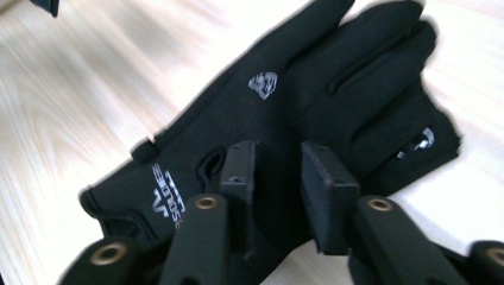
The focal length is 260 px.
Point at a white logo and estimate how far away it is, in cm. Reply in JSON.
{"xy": [262, 83], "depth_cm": 12.7}
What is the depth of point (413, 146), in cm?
11.5
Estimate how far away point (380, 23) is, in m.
0.133
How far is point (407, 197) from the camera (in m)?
0.121
